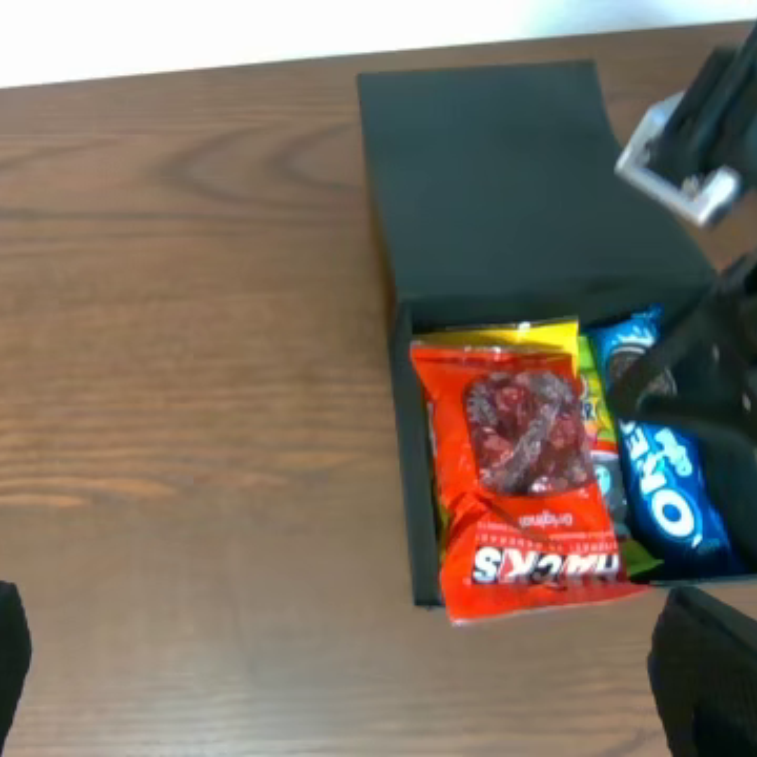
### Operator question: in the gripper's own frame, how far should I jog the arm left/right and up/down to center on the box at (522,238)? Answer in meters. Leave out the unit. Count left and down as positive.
(-0.12, 0.04)

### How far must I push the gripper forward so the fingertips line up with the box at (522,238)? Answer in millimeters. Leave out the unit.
374

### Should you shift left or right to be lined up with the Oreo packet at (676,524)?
right

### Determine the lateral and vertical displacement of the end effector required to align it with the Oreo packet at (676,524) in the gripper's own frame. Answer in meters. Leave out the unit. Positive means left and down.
(-0.21, 0.19)

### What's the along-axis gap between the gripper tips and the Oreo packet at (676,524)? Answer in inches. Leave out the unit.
10

